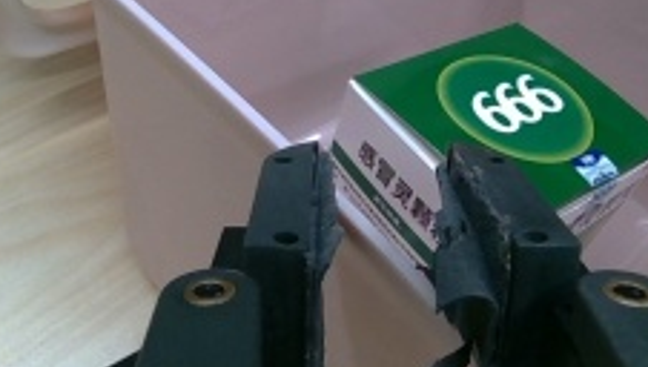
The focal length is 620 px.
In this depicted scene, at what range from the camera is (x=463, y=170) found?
9.7 centimetres

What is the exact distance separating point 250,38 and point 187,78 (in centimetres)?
10.5

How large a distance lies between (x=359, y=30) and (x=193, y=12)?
3.44 inches

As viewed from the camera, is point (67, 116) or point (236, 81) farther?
point (67, 116)

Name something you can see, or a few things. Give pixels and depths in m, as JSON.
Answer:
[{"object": "green carton", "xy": [506, 127], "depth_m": 0.201}]

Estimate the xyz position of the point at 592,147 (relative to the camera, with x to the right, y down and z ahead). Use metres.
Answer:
(0.087, -0.012, 0.201)

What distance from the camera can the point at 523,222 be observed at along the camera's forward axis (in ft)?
0.264

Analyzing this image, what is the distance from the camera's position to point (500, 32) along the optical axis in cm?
23.7

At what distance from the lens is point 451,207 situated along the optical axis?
98mm

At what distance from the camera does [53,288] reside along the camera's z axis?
22.5 centimetres

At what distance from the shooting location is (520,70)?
0.221 metres

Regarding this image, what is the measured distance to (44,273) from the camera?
22.8 cm

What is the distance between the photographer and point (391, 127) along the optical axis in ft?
0.653

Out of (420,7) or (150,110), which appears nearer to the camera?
(150,110)

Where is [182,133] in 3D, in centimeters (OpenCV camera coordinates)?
(-3.4, -1.2, 14.8)

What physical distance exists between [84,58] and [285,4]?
0.432 ft

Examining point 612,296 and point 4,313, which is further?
point 4,313

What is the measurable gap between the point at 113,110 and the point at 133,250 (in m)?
0.070
